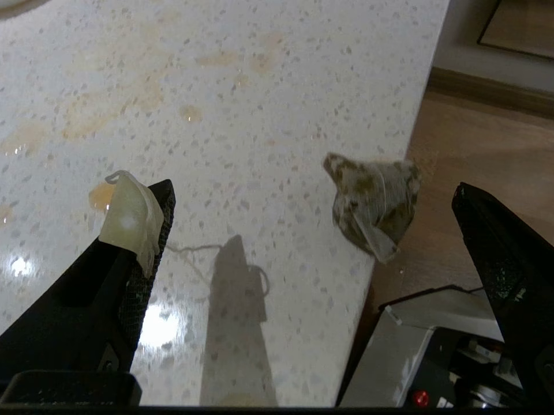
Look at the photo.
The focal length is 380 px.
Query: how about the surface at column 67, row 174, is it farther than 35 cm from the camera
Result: no
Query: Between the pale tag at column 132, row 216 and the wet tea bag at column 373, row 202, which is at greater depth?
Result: the wet tea bag
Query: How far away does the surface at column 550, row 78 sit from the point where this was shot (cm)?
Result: 107.1 cm
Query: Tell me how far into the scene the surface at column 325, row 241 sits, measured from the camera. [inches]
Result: 6.1 in
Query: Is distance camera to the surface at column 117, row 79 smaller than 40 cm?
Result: yes
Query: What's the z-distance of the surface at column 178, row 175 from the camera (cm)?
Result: 17.0 cm
